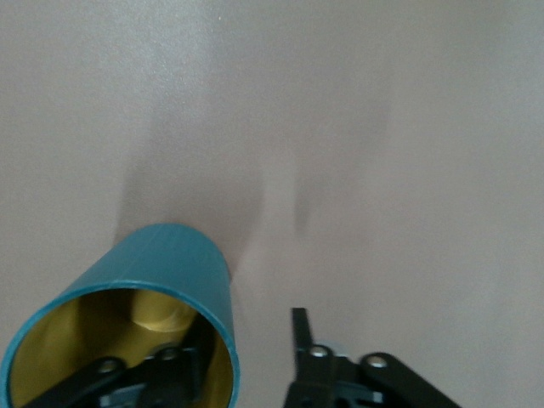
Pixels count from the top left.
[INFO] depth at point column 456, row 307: 24 centimetres
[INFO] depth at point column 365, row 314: 23 centimetres
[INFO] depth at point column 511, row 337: 25 centimetres
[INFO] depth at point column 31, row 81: 17 centimetres
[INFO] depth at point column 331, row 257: 22 centimetres
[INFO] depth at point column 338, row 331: 23 centimetres
